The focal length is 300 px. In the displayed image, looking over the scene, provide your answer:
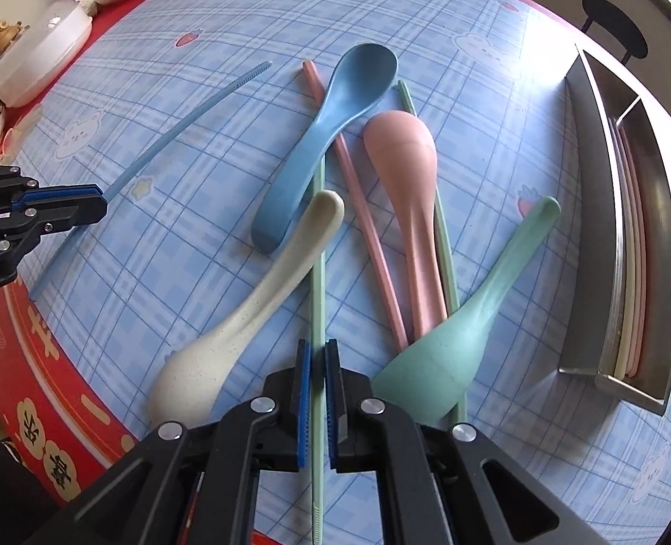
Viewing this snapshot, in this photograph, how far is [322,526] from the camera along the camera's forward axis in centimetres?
11.0

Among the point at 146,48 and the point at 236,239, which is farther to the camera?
the point at 146,48

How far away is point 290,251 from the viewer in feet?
0.431

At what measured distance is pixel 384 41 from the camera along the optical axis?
0.180 m

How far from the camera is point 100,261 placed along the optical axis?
147mm

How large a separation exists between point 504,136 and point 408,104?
6.7cm

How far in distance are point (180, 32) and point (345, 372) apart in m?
0.340

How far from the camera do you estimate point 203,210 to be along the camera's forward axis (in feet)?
0.496

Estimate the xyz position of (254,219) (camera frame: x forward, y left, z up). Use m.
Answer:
(0.137, 0.038, 0.025)

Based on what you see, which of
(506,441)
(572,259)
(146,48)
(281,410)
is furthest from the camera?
(146,48)

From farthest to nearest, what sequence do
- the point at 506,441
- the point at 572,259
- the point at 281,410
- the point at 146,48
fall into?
the point at 146,48 > the point at 572,259 > the point at 506,441 > the point at 281,410

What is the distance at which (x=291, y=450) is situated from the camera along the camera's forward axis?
6.7 cm

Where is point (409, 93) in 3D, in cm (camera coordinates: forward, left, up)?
(16.6, -5.0, 11.6)

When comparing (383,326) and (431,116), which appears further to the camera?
(431,116)

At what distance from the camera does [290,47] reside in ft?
0.595

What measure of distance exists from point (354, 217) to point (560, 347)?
5.38 inches

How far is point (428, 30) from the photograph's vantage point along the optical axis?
0.607 feet

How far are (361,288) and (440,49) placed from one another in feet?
0.663

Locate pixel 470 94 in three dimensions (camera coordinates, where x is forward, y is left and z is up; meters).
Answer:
(0.166, -0.096, 0.123)

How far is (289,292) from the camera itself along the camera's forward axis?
134 millimetres

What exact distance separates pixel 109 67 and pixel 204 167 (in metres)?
0.242

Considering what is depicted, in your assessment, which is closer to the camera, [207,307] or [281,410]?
[281,410]

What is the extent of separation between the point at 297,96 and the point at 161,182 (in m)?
0.102
